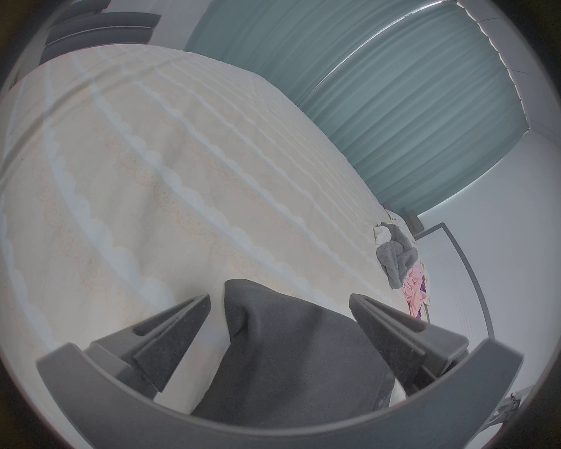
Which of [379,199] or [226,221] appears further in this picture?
[379,199]

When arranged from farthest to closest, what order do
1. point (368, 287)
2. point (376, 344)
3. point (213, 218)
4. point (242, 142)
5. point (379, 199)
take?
point (379, 199) → point (368, 287) → point (242, 142) → point (213, 218) → point (376, 344)

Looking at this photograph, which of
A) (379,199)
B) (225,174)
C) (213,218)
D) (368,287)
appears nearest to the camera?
(213,218)

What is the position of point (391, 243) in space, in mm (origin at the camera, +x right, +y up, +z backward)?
(345, -56, -405)

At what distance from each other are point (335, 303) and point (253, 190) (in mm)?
178

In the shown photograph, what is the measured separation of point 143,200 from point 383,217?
1094 mm

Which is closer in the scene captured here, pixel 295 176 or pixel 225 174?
pixel 225 174

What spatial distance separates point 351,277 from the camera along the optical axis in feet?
0.775

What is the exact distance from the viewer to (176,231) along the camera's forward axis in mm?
102

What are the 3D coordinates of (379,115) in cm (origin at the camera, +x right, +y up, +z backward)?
(86.5, 95.4, -98.7)

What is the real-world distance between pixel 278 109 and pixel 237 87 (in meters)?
0.180

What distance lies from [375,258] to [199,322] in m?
0.423

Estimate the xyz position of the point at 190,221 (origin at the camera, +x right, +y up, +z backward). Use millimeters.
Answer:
(-73, 3, -113)

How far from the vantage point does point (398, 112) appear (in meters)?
0.902

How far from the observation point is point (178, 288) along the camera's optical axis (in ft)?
0.282

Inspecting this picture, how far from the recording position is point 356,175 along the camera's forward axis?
3.102ft

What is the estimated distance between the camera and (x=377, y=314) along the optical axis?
6.3 cm

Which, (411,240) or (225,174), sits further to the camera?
(411,240)

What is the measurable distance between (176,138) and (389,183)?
5.802 ft

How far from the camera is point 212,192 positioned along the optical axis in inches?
5.50

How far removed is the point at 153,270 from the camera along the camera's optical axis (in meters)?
0.080

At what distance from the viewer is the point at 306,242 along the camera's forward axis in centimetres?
19.9

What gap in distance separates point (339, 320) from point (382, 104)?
5.222 ft
